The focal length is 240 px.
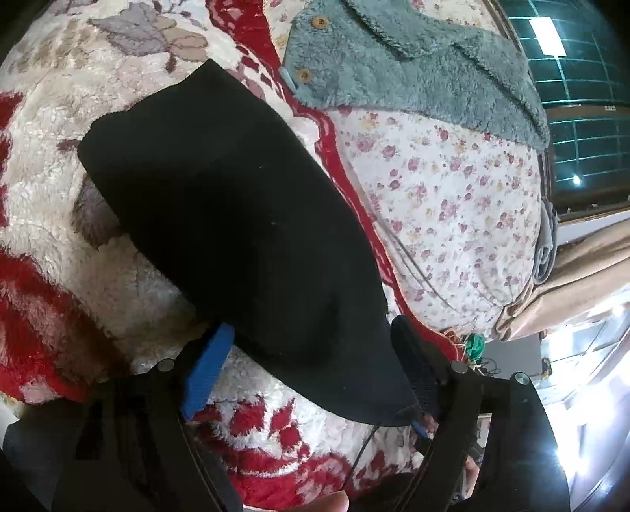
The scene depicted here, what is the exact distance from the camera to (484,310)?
28.42 inches

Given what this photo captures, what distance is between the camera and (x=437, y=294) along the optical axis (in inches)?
24.30

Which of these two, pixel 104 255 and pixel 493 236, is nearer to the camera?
pixel 104 255

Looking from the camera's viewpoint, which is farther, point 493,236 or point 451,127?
point 493,236

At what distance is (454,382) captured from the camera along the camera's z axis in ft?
0.213

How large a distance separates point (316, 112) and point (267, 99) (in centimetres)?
13.5

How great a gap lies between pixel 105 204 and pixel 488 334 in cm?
116.5

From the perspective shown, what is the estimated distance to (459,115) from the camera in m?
0.376

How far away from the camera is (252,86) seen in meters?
0.208

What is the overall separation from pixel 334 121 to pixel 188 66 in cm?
30.3

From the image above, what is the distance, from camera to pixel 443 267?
22.86 inches

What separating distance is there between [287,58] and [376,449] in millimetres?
646

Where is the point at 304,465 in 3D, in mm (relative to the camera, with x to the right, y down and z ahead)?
(-6, 183, 156)

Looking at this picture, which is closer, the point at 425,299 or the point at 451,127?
the point at 451,127

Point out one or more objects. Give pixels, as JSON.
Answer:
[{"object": "black pants", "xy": [236, 221]}]

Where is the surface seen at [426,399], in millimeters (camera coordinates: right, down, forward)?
(42, 53, 72)

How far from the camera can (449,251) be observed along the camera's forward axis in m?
0.568

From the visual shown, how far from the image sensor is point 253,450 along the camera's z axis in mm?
119
